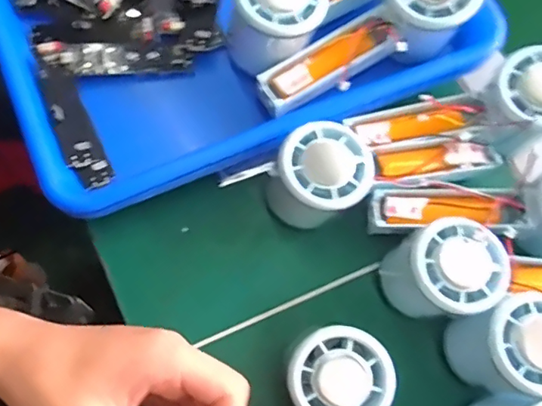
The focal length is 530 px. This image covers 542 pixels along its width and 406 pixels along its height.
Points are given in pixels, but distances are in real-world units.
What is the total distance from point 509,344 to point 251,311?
156 millimetres

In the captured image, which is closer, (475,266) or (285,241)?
(475,266)

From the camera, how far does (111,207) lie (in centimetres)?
33.7

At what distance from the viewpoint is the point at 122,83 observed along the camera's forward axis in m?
0.377

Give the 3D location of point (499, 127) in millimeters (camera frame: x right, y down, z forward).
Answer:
(148, -49, 372)

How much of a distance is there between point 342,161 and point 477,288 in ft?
0.354

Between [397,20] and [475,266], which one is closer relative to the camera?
[475,266]

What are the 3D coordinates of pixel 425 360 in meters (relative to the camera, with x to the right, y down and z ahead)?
(0.103, 0.108, 0.371)

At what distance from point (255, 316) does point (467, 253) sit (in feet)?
0.457

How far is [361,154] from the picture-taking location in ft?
1.120

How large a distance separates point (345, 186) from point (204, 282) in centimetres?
11.8

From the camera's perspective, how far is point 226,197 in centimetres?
38.3

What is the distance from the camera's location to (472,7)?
355 millimetres

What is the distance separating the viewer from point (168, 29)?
381 mm

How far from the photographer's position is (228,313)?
363mm

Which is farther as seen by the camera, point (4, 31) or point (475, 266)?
point (4, 31)

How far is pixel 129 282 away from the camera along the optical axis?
0.355m

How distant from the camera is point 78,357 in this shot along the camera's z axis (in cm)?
23.7

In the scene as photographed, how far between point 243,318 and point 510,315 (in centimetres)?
16.2

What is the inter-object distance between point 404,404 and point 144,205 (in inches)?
8.84

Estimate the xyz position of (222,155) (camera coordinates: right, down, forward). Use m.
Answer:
(-0.033, -0.031, 0.351)
